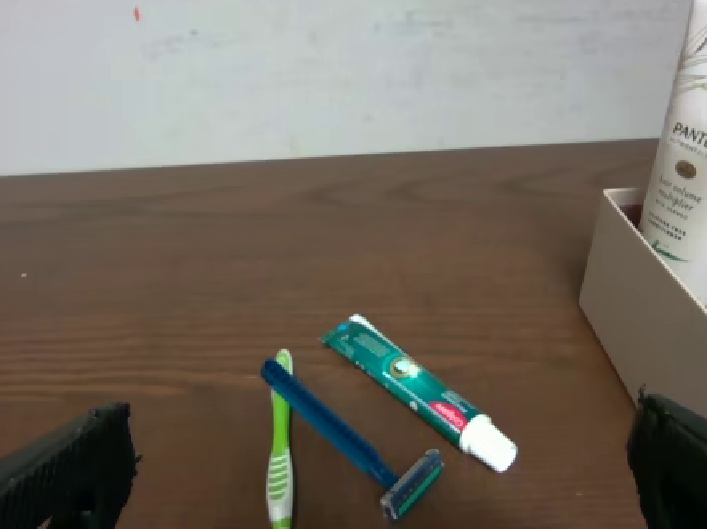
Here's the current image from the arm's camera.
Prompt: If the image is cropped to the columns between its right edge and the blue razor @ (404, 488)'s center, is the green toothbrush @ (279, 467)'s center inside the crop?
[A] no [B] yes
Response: [A]

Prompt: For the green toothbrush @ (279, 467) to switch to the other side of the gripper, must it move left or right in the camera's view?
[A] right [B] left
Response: [A]

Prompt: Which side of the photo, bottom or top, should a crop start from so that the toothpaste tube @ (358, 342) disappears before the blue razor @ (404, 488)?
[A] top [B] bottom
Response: [A]

